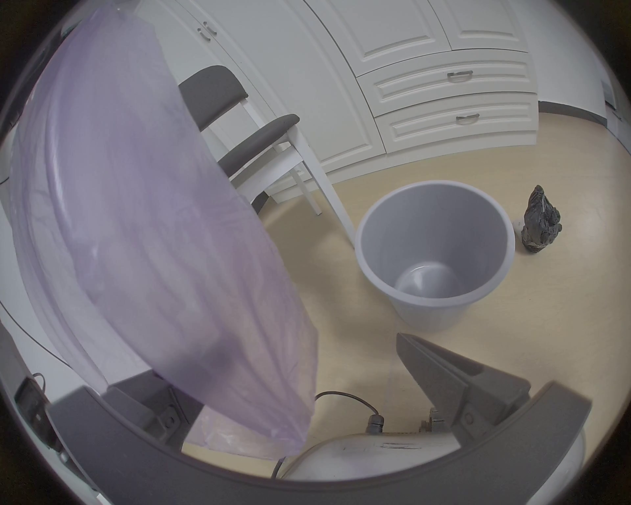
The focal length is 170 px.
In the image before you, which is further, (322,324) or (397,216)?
(322,324)

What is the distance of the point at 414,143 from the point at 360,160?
0.888 feet

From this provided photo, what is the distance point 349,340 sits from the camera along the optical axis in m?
0.402

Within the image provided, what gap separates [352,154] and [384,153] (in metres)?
0.153

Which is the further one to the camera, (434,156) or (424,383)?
(434,156)

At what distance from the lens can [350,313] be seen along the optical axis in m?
0.446

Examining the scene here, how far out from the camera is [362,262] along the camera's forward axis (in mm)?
234

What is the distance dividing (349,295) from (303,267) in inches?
9.19

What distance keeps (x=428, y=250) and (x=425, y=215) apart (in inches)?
4.05

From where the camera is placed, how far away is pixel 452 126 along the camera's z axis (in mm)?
488

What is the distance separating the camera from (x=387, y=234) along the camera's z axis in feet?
1.062

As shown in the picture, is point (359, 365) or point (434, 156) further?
point (434, 156)

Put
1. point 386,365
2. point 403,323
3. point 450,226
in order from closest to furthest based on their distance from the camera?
1. point 450,226
2. point 386,365
3. point 403,323

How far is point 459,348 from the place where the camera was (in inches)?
10.17

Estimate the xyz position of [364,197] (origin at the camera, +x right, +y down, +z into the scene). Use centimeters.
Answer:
(22.0, -25.0, 72.8)

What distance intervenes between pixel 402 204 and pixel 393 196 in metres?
0.026

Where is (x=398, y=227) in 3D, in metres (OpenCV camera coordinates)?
(0.166, -0.052, 0.321)

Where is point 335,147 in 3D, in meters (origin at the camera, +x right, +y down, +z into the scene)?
(0.095, -0.515, 0.750)

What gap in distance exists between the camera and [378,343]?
36.2 cm

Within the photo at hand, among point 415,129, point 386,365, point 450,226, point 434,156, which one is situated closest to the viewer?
point 450,226

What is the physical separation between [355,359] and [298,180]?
2.221 feet

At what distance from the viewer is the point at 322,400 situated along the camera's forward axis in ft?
1.093

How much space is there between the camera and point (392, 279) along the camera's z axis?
388 mm
